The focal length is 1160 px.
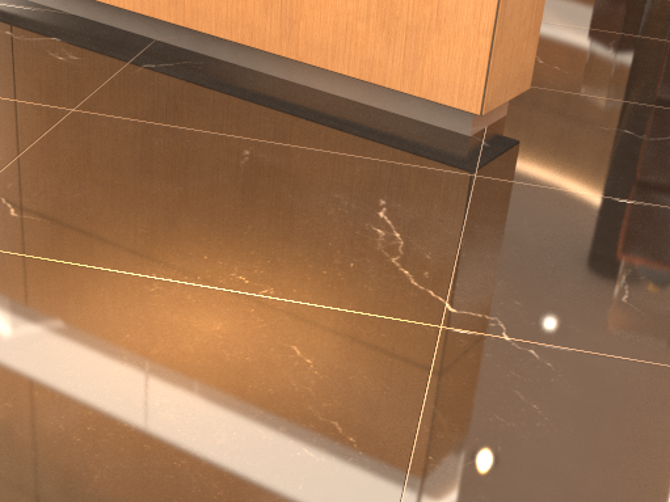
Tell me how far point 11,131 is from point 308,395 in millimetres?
1643

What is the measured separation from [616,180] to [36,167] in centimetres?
183

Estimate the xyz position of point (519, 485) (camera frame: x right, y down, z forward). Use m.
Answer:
(0.37, 0.47, 2.30)

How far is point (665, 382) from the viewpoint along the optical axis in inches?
107

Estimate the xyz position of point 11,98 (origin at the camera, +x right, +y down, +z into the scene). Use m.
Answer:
(-1.06, -0.50, 3.94)

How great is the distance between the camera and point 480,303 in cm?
297

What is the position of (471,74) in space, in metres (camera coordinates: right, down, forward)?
(0.45, -0.59, 3.90)

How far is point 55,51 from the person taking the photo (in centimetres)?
441

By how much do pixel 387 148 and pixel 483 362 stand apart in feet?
4.30

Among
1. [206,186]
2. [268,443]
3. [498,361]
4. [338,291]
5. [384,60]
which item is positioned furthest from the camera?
[384,60]

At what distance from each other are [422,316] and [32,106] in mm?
1693

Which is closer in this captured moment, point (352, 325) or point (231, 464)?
point (231, 464)

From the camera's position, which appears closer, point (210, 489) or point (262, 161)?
point (210, 489)

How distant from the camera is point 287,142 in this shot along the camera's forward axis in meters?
3.83

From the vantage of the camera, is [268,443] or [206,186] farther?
[206,186]

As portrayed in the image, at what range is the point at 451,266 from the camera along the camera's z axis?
314 cm

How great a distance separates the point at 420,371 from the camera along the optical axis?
266 cm

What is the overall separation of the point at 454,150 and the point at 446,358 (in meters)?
1.34

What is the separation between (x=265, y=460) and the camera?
2.31 meters

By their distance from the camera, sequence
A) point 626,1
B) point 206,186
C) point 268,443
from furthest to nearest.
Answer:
point 626,1
point 206,186
point 268,443

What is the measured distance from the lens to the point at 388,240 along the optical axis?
325 cm

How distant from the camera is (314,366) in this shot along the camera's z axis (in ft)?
8.65

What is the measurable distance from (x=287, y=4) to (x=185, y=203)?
3.79ft
